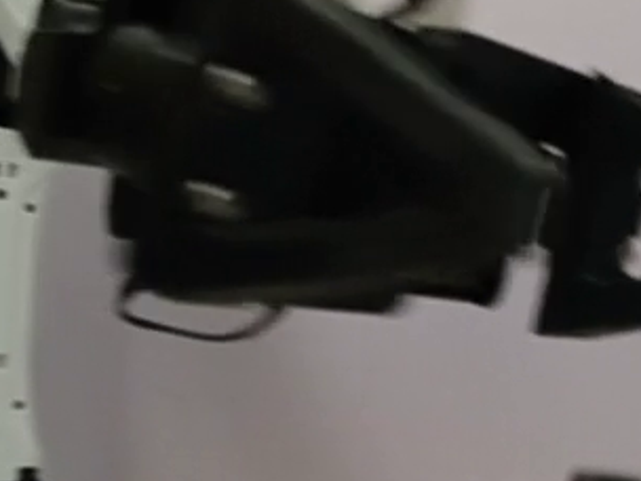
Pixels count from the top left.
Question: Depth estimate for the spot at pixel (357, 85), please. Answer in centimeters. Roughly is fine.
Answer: about 18 centimeters

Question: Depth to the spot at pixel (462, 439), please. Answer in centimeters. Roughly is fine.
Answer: about 84 centimeters

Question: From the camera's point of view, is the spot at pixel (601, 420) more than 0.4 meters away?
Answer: yep

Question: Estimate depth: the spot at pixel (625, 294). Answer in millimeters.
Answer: about 254 millimeters

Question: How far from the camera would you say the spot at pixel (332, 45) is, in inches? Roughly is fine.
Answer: about 7 inches

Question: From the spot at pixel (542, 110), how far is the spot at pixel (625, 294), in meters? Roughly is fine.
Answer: about 0.05 meters

